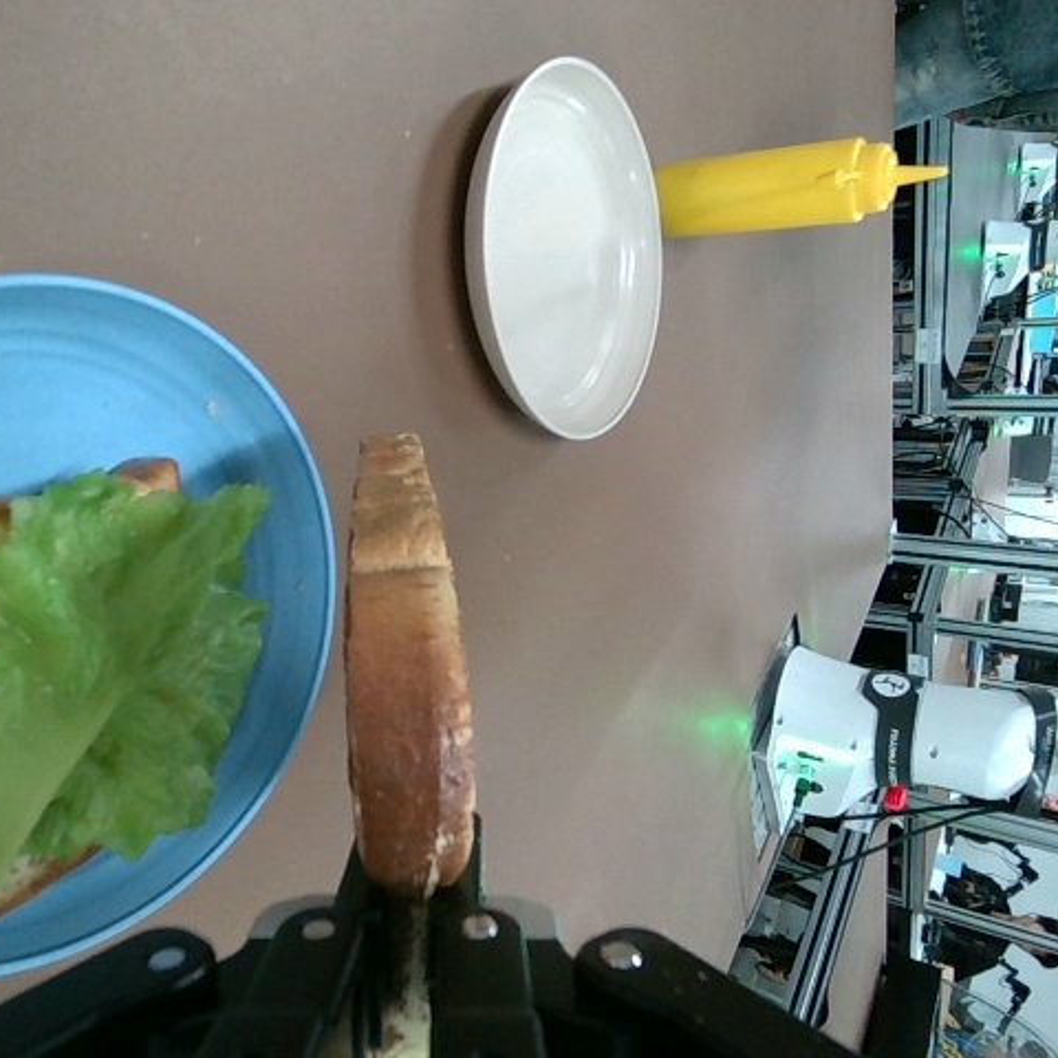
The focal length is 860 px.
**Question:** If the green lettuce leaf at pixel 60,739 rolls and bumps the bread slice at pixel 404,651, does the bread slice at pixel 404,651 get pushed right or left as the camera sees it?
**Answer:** Right

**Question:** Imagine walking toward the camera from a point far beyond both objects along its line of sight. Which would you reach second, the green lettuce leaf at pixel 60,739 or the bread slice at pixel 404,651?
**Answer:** The bread slice

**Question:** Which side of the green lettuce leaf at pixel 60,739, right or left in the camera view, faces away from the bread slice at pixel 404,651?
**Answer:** Left

